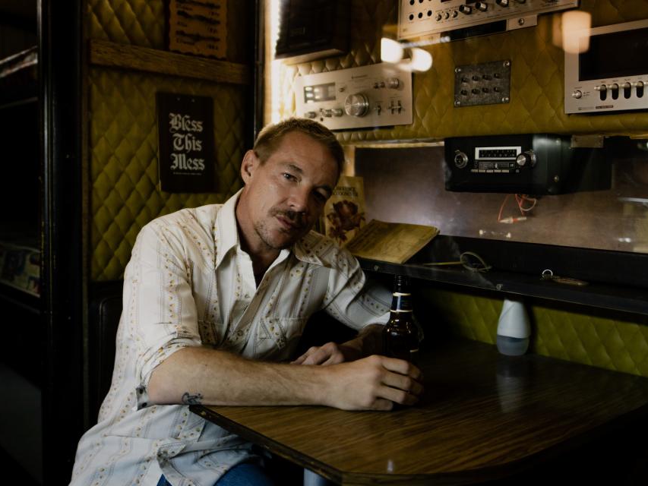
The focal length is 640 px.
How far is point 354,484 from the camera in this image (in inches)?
42.8

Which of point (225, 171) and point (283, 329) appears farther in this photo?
point (225, 171)

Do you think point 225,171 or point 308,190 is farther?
point 225,171

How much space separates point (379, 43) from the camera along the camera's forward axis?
7.71ft

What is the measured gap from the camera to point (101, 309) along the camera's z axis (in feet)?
6.90

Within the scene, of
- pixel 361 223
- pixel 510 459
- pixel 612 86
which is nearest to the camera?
pixel 510 459

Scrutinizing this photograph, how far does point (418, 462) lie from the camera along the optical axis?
116 centimetres

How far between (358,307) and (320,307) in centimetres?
12

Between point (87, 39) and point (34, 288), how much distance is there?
120 centimetres

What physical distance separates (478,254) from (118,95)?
1396 millimetres

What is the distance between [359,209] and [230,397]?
1.18 m

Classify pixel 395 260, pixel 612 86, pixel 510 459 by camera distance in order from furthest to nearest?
pixel 395 260
pixel 612 86
pixel 510 459

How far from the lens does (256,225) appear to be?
71.9 inches

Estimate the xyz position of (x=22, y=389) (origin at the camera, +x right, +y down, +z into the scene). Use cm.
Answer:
(-180, 88, 386)

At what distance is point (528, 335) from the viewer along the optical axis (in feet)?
6.71

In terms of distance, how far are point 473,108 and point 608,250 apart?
0.62 m

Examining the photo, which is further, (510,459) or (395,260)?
(395,260)

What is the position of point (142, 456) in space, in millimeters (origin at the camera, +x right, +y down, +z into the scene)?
(-462, 542, 1643)

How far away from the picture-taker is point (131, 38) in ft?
7.76

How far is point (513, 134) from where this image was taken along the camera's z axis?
1.95 metres

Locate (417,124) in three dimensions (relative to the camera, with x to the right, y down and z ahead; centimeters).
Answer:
(33, -42, 225)

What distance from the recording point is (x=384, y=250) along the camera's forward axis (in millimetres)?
2172

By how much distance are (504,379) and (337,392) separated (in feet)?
1.91
